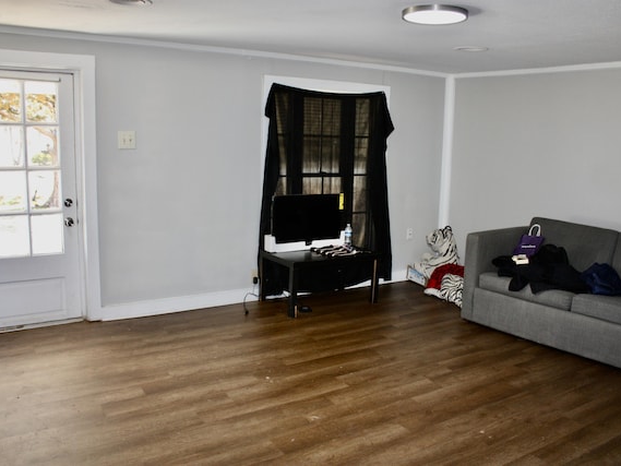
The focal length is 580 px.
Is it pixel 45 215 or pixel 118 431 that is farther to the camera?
pixel 45 215

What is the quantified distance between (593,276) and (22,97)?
4.43 metres

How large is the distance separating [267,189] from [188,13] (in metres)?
2.06

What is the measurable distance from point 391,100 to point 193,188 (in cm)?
225

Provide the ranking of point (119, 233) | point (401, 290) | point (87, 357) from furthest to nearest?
point (401, 290)
point (119, 233)
point (87, 357)

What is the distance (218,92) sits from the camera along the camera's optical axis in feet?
16.2

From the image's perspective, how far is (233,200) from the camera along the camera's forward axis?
5.13 m

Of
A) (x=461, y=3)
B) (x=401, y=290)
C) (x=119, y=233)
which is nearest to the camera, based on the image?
(x=461, y=3)

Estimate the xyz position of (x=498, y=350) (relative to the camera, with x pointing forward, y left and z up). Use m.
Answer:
(4.36, -1.40, -0.88)

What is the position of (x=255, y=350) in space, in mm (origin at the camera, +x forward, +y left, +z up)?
(4181, 391, -844)

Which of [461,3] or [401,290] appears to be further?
[401,290]

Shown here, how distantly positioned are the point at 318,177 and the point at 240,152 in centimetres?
82

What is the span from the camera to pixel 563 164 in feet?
17.5

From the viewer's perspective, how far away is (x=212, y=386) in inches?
141

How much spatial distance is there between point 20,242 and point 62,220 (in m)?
0.34

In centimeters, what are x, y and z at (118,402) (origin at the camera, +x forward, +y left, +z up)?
(336, 110, -97)

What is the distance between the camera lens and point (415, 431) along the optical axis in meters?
3.14

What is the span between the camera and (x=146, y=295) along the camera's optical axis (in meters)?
4.87

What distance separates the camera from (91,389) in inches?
138

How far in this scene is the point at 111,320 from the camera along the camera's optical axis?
4723 mm

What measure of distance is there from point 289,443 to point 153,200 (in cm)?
253

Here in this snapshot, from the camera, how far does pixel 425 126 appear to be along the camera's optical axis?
20.3 feet

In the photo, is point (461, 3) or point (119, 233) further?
point (119, 233)
